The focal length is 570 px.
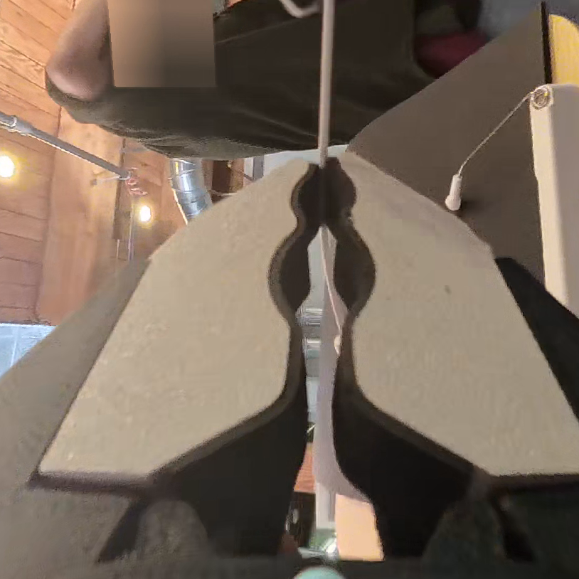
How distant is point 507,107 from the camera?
0.318 metres

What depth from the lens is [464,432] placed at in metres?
0.069

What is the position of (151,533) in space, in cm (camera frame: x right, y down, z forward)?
(-1.3, 2.4, 6.3)

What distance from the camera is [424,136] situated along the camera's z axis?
1.295ft

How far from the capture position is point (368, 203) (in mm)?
106

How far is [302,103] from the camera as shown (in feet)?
3.183

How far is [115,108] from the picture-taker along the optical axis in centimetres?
94.3

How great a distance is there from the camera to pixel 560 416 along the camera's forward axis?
7.0 centimetres

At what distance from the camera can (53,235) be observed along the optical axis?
3.429 metres

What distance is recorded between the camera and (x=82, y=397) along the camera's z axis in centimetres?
7.6
